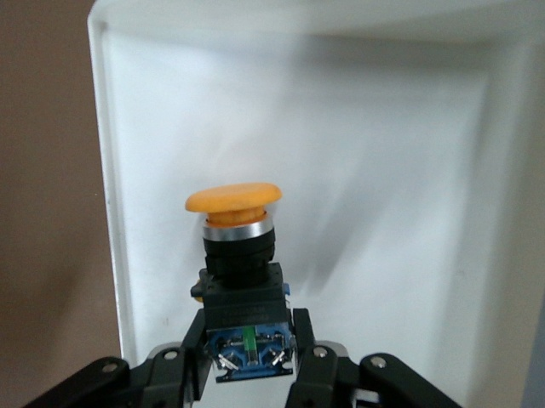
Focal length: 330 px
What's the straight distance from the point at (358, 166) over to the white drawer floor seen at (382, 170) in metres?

0.014

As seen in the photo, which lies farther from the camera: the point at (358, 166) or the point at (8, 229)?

point at (8, 229)

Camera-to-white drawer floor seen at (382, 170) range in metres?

0.180

